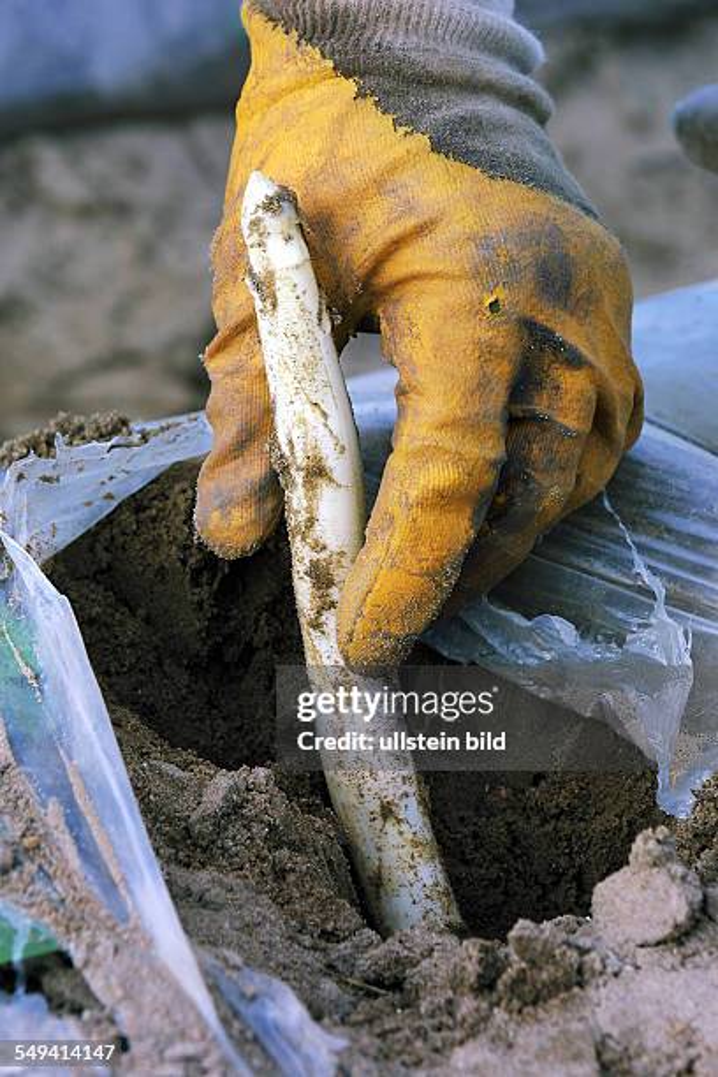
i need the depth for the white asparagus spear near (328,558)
50.3 cm.
